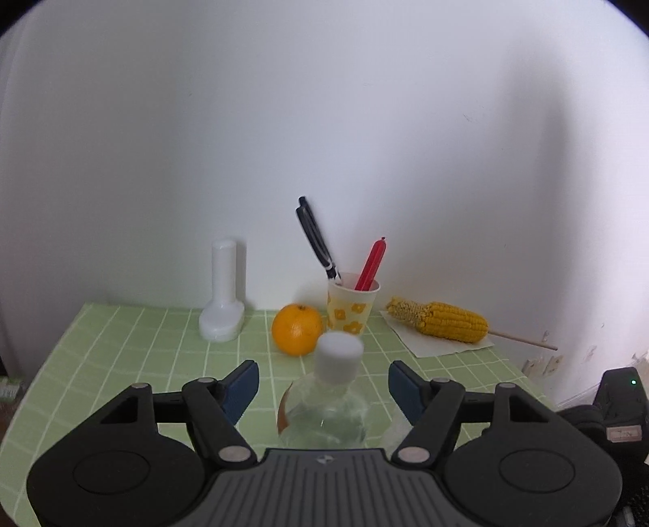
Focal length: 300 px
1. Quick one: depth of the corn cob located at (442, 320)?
0.42 metres.
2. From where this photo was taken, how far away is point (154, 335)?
0.33 metres.
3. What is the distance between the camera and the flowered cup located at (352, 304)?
0.37 metres.
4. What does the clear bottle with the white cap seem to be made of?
Clear plastic
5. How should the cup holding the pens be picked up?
Gently, keeping it upright
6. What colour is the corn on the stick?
The corn is yellow.
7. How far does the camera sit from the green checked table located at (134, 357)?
0.28 metres.
